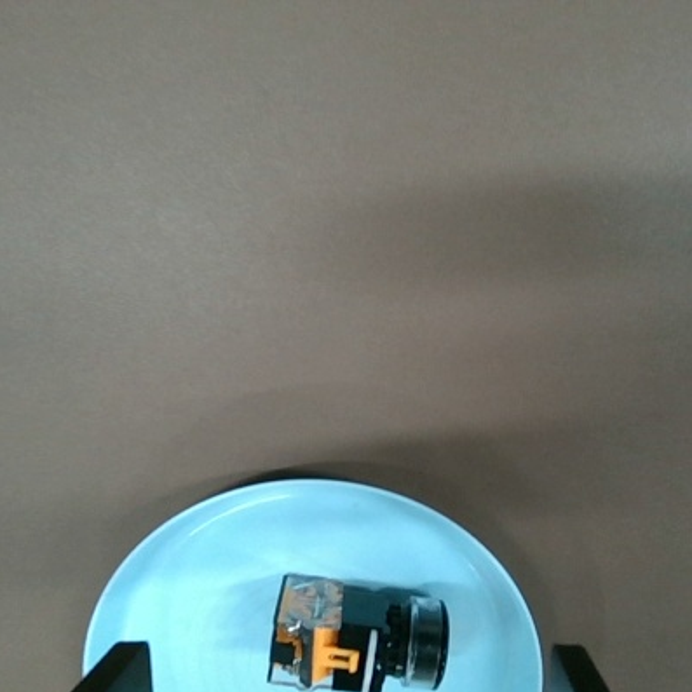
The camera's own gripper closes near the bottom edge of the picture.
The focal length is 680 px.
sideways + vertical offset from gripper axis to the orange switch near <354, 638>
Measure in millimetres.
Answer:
left 4 mm, down 23 mm
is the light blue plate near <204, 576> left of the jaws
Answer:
yep
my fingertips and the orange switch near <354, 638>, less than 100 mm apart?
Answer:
yep
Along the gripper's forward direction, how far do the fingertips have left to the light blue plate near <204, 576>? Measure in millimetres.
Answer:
~108 mm
